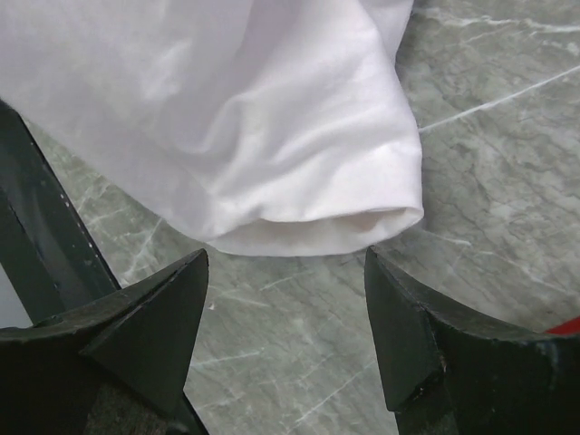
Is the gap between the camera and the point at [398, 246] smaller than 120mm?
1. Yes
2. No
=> 2. No
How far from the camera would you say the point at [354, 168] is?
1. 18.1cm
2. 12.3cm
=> 1. 18.1cm
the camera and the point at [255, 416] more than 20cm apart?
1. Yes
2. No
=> 1. Yes
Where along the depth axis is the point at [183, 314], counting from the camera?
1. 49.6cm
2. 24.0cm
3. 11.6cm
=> 3. 11.6cm
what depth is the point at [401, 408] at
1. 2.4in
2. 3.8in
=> 2. 3.8in
